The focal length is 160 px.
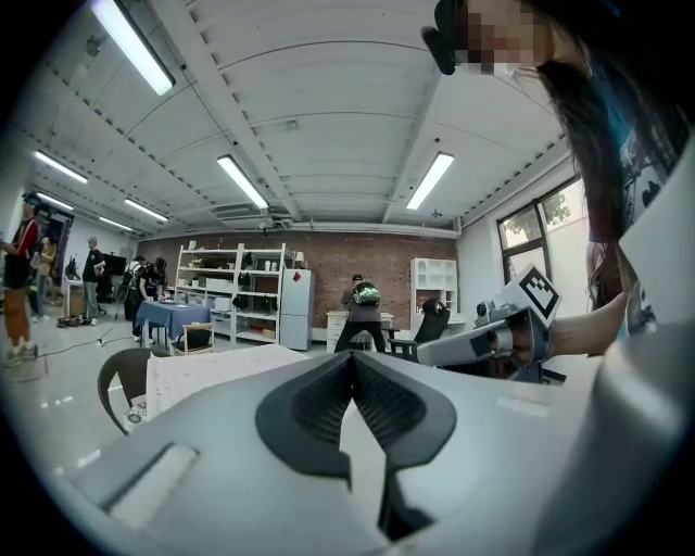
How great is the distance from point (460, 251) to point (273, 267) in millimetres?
4093

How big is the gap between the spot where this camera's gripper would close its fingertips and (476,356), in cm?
12.9

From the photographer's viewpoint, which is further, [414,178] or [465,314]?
[465,314]

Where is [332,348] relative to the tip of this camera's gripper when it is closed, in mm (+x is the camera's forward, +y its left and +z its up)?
(2659, 294, -1293)

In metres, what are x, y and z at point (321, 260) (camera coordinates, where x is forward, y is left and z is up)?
(3.565, 0.591, 0.280)

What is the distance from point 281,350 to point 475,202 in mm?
3798

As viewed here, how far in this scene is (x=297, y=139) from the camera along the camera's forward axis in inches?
63.20

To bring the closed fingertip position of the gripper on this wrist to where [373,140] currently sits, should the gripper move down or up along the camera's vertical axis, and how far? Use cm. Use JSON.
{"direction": "up", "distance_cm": 162.1}

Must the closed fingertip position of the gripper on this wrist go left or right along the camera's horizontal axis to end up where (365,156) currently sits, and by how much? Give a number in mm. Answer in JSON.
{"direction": "right", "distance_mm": 210}

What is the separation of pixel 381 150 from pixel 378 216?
1.850m

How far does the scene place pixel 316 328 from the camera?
3288 mm

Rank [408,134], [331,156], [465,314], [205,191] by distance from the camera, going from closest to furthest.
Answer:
[408,134], [331,156], [205,191], [465,314]

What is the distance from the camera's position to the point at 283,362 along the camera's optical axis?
70.1 centimetres

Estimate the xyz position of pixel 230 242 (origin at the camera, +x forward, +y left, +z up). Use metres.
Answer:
(3.582, 2.970, 0.758)

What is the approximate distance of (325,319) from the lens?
3353 mm

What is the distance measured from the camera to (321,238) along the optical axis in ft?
11.898

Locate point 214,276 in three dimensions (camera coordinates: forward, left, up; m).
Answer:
(3.141, 3.069, -0.083)

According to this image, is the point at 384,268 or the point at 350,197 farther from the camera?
the point at 384,268

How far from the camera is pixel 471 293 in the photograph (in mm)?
2983

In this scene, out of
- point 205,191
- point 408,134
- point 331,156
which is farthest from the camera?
point 205,191

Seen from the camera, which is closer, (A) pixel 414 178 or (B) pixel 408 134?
(B) pixel 408 134

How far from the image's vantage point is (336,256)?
140.77 inches

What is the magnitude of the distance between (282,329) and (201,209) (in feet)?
9.834

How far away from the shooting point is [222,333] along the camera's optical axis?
2655mm

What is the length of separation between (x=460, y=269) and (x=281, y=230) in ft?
14.051

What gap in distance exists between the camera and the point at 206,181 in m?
2.108

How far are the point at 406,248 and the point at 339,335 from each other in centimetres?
235.8
